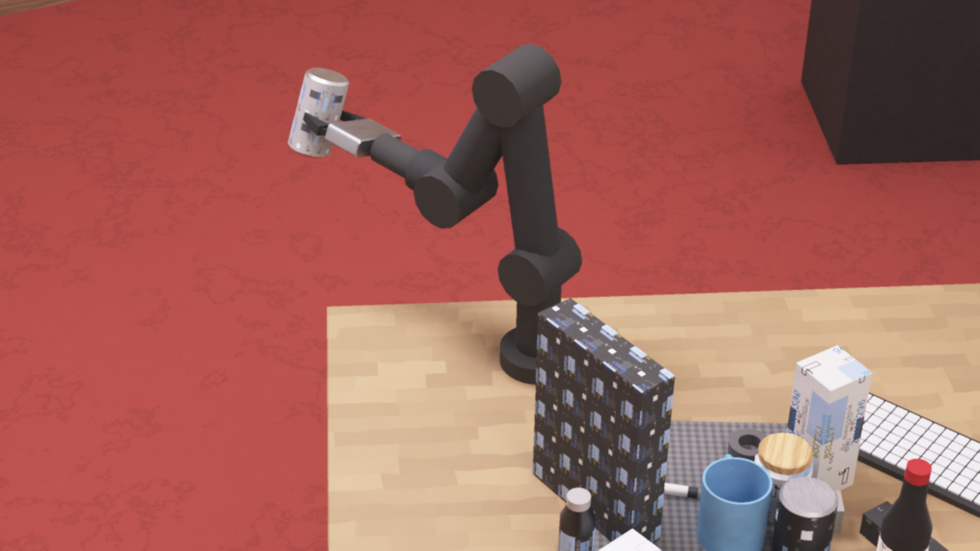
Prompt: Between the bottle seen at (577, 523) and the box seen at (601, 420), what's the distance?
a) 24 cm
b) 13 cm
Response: b

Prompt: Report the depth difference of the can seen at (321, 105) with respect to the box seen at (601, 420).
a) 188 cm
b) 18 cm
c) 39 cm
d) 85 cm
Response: c

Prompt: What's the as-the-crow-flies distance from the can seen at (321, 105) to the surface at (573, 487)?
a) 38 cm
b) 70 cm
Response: b

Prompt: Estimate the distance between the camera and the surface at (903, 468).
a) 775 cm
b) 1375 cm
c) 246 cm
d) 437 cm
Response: c

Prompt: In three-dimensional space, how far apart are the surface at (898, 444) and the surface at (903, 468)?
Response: 5 cm.

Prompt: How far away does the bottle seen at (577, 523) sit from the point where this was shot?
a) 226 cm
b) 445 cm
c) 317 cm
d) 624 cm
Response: a

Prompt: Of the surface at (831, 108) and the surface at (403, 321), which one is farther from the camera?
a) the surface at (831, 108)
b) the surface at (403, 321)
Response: a

